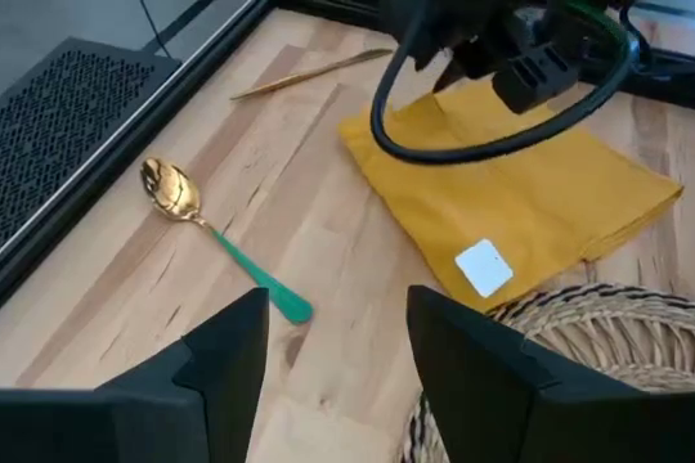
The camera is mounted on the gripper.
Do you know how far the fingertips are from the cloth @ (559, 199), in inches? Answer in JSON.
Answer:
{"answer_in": 13.9}
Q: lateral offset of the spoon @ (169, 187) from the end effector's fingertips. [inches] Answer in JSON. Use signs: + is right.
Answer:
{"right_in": -5.0}
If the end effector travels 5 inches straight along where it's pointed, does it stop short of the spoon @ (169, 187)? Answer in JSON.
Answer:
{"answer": true}
